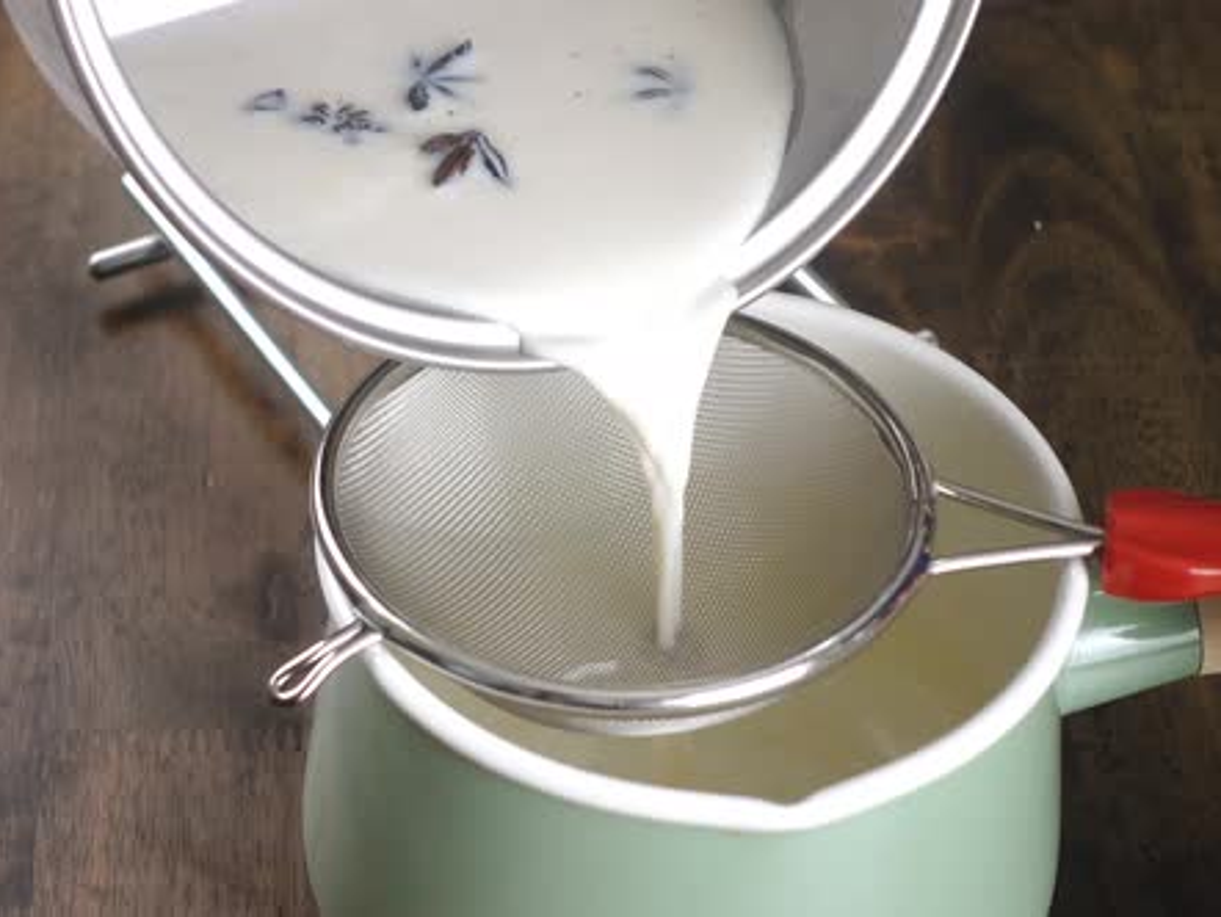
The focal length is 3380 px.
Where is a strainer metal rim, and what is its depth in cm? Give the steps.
Location: (691, 689)
Endpoints: (349, 595), (929, 539)
Span in pixels = sqrt((929 - 349)^2 + (595 - 539)^2) = 583 px
Actual span ≈ 13.0 cm
Distance = focal length * actual span / span in pixels = 3380 * 13.0 / 583 = 75.4 cm
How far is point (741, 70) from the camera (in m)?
0.802
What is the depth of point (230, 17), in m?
0.815
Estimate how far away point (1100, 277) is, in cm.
100.5
